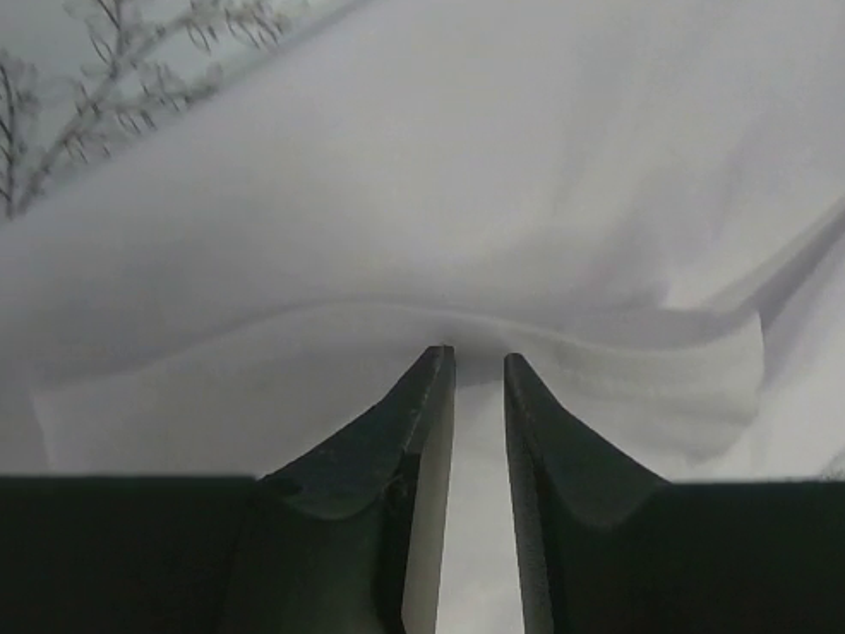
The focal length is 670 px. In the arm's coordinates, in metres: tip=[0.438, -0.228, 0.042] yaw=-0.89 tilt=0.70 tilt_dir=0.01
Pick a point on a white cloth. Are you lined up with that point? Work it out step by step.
White cloth: pixel (599, 122)
Spot straight below the gripper: (434, 329)
Gap right in the picture: about 0.047 m
Gap up in the picture: about 0.048 m
Picture right, in the arm's axes = (cos(yaw), sin(yaw)) = (cos(-0.89), sin(-0.89)) = (0.629, -0.777)
Picture up, in the arm's axes = (-sin(yaw), cos(yaw)) = (0.777, 0.629)
Move = gap right * picture right + gap up * picture up = 0.047 * (0.629, -0.777) + 0.048 * (0.777, 0.629) = (0.067, -0.006) m
Target = tip + move = (0.438, -0.228) + (0.067, -0.006) = (0.505, -0.234) m
Distance to move = sqrt(0.067^2 + (-0.006)^2) = 0.067 m
Lined up (within 0.02 m)? 0.067 >= 0.02, so no
